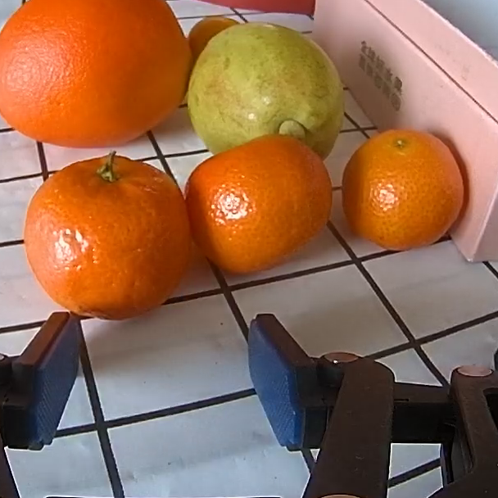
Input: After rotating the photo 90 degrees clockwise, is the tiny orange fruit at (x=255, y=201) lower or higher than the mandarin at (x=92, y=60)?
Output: lower
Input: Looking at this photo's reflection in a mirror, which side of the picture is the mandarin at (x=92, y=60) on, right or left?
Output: right
